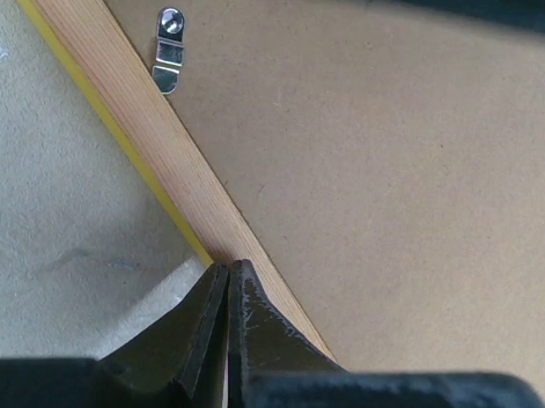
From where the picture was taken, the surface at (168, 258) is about 0.161 m away.
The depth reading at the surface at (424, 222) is 0.202 m.
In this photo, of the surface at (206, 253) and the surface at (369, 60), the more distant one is the surface at (369, 60).
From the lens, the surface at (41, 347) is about 0.146 m away.
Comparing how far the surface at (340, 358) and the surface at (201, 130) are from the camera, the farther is the surface at (340, 358).
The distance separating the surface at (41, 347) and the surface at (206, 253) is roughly 0.056 m.
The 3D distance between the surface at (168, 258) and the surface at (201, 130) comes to 0.043 m.
